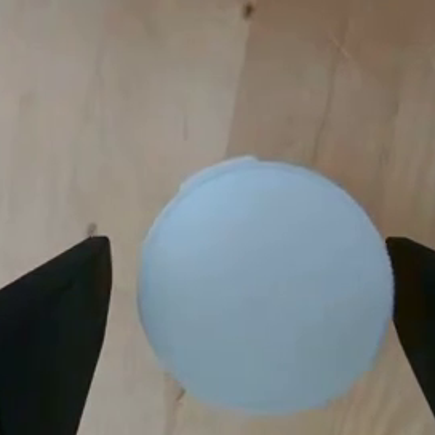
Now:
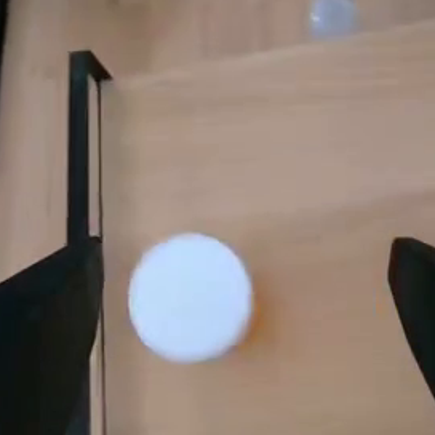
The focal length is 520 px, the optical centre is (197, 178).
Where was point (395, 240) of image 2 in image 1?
on the gripper
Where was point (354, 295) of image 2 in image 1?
out of view
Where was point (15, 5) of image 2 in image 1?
out of view
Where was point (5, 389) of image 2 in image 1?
on the gripper
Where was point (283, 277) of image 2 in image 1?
out of view
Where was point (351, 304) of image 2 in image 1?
out of view
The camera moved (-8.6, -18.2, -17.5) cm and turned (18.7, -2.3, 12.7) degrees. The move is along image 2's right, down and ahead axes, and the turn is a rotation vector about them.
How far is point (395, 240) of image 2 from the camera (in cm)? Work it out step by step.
Same point in image 1: it moves with the camera, so can't triangulate
Estimated depth ≈ 11.0 cm
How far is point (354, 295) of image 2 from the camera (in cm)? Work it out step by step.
Same point in image 1: out of view, so can't triangulate
Estimated depth ≈ 23.7 cm
